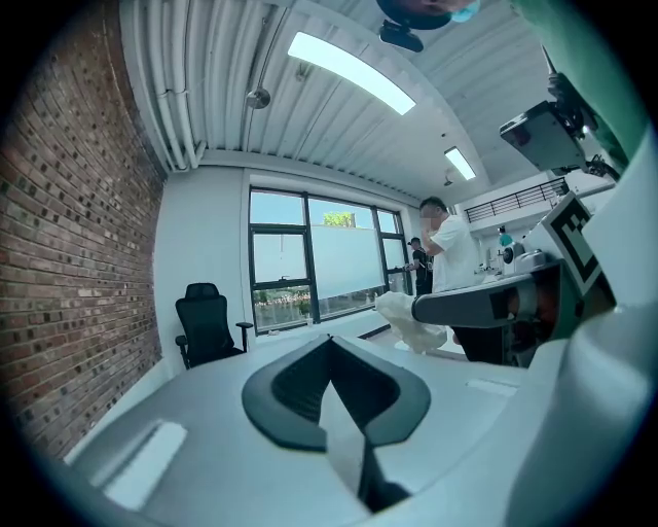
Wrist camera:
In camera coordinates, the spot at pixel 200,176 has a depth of 1.56 metres.
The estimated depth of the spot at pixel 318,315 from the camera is 2.35 metres.
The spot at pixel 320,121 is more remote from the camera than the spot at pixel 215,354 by 0.36 metres.
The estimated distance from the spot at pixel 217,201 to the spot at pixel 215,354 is 1.77 metres.
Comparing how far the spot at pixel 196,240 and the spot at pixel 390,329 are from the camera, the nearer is the spot at pixel 196,240.
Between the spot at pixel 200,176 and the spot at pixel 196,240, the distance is 0.90 metres.
